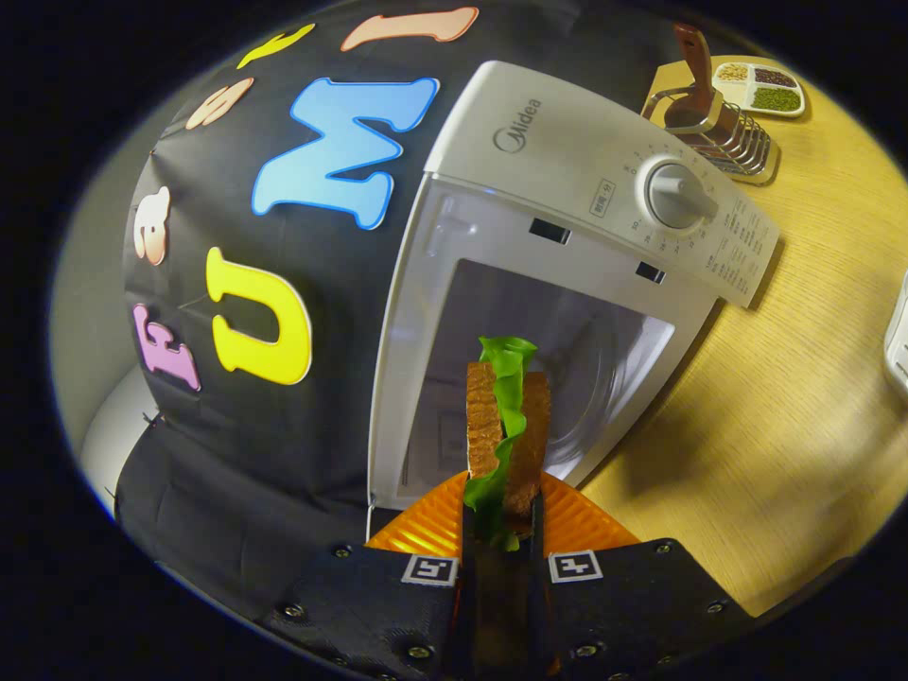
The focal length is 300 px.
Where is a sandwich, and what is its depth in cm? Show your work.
Position in the image: (508, 408)
Edge pixels: (467, 442), (546, 444)
Size in the image = √((546 − 467)² + (444 − 442)²) = 79 px
True size ≈ 3.2 cm
Depth = focal length × true size / size in the image = 300 × 3.2 / 79 = 12.2 cm
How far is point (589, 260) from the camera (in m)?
0.155
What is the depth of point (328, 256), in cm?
43.3
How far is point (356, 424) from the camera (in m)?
0.598
